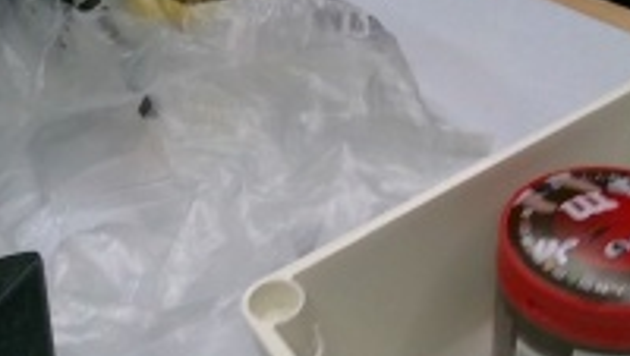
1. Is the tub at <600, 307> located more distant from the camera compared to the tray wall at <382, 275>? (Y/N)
N
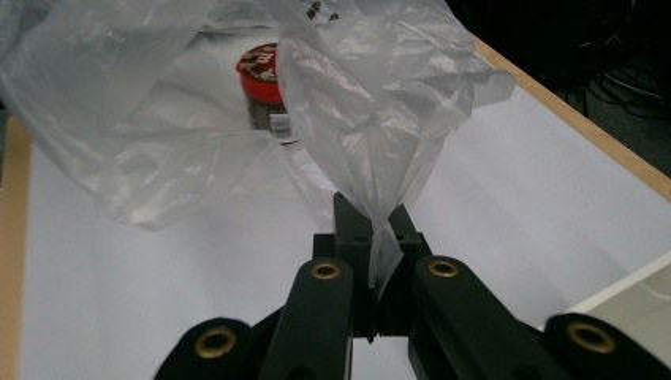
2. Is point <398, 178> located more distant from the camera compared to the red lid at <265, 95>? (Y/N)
N
